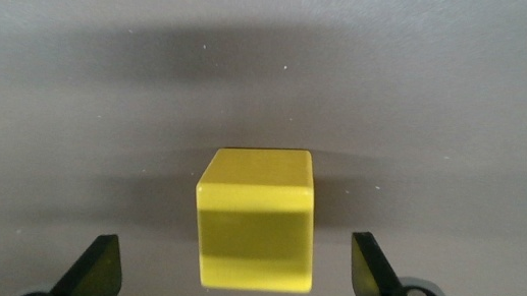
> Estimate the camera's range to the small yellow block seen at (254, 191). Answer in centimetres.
17.5 cm.
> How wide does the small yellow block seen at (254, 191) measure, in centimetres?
5.1 cm.
